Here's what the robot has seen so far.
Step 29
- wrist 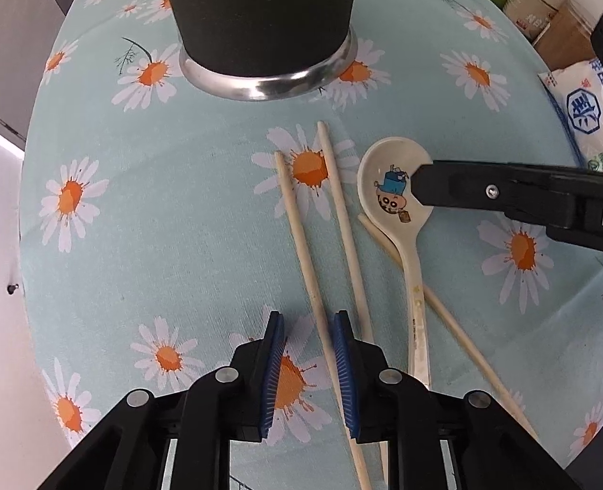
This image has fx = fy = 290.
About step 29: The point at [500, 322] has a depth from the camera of 13 cm.
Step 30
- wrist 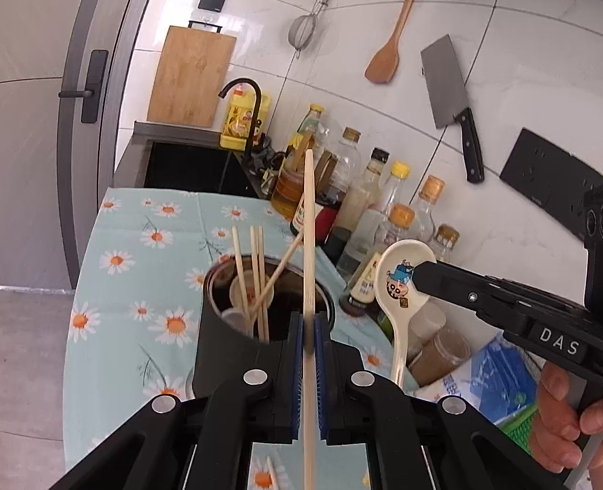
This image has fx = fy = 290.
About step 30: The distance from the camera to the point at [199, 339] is 22 cm.
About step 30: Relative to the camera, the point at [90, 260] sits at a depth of 38 cm.
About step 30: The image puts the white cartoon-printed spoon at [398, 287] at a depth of 17 cm.
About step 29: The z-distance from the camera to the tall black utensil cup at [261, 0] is 9 cm.
